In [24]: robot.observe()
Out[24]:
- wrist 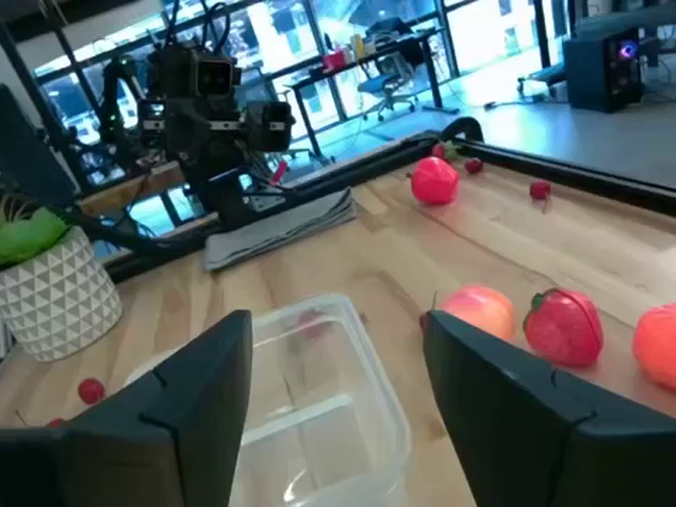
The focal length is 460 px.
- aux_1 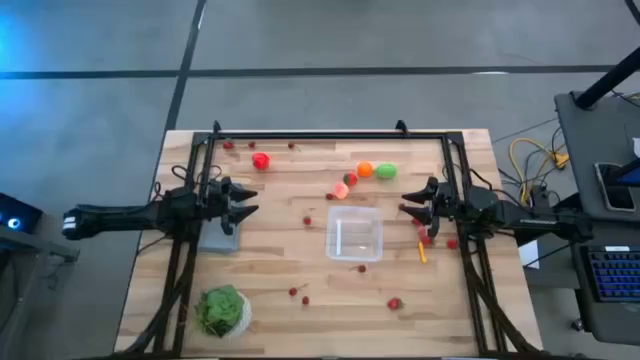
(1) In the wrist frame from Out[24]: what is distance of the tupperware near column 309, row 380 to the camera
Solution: about 364 mm
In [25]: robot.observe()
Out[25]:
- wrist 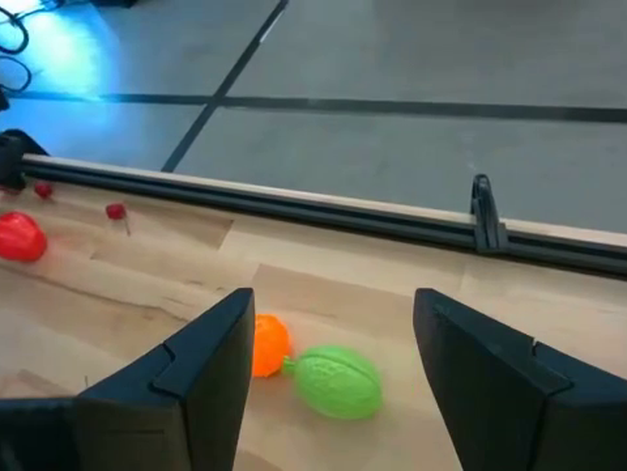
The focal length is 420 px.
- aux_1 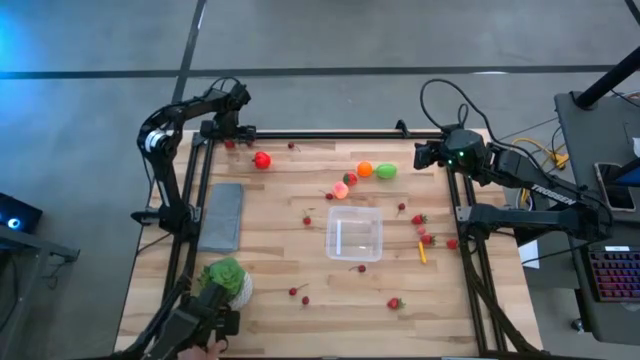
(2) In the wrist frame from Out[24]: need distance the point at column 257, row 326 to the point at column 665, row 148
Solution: about 3007 mm
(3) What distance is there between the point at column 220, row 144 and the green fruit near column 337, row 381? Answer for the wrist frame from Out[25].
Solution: about 1865 mm
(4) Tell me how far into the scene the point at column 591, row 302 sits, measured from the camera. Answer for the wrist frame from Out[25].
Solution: about 333 mm
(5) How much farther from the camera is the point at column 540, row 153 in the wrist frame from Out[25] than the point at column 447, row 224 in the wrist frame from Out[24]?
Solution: 1033 mm
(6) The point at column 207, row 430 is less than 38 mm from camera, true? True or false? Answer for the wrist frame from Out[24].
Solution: false
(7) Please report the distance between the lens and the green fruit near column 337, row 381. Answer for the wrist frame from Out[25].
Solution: about 306 mm
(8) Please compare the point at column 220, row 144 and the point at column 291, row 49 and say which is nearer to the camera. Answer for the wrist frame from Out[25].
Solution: the point at column 220, row 144
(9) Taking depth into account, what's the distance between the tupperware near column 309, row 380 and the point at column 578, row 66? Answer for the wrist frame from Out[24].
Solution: about 3899 mm
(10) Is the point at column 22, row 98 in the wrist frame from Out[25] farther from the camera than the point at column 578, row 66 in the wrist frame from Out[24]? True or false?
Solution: false
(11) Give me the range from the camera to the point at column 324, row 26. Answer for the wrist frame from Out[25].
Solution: about 2405 mm
